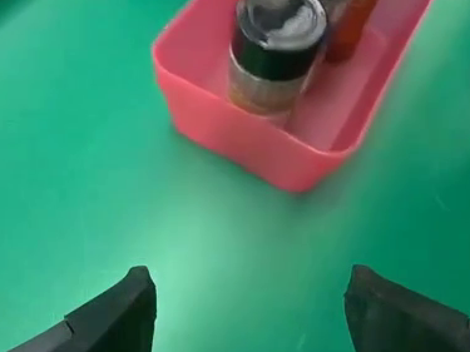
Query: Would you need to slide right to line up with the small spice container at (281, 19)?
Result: Yes.
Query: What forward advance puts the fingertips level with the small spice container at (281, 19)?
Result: 11.2 cm.
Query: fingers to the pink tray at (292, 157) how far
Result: 13.4 cm, roughly.
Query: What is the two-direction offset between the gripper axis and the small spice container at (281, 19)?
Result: The gripper should go 2.2 cm to the right and 7.8 cm up.
